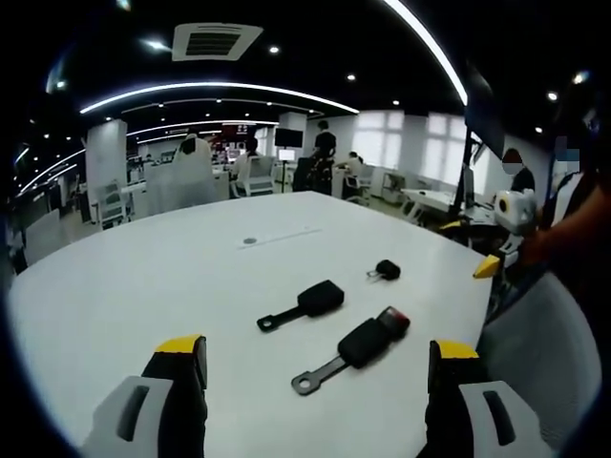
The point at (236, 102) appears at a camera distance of 455.8 cm.
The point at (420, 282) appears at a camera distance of 44.2 cm.
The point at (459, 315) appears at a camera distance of 33.2 cm.
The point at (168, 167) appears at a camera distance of 90.7 cm.
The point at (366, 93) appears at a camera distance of 363.6 cm.
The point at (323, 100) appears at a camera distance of 424.3 cm.
